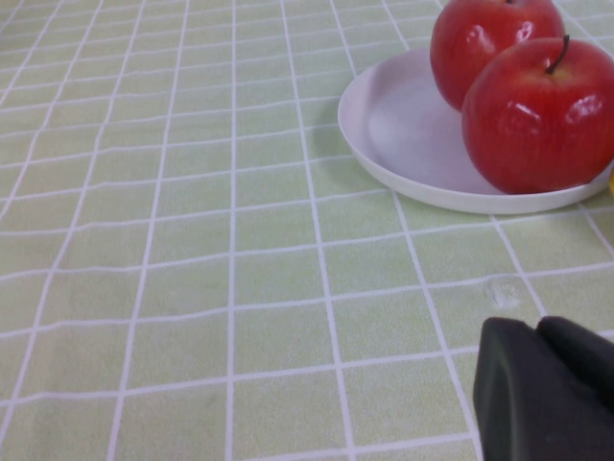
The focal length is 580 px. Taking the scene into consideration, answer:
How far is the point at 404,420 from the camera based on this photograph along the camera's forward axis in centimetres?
23.7

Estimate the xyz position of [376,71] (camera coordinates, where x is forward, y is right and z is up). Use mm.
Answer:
(417, 52, 119)

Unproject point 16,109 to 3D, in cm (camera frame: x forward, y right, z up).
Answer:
(48.2, -23.6, 10.6)

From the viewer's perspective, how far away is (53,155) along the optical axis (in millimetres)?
422

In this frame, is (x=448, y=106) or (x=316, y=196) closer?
(x=316, y=196)

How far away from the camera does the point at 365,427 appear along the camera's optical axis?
0.775 ft

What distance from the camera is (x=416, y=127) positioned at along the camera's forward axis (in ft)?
1.280

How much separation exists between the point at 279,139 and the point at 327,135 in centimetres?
3.3

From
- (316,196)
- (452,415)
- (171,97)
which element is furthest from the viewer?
(171,97)

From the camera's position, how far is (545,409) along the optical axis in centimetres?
7.7

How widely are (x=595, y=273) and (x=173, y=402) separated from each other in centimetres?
20.8

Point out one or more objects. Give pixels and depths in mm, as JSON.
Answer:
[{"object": "white plate", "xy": [404, 134], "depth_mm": 385}]

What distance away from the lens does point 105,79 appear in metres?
0.507

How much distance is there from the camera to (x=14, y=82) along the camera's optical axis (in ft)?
1.719

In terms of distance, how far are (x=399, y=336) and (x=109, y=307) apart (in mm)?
149

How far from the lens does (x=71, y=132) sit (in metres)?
0.444

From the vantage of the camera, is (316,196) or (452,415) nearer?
(452,415)
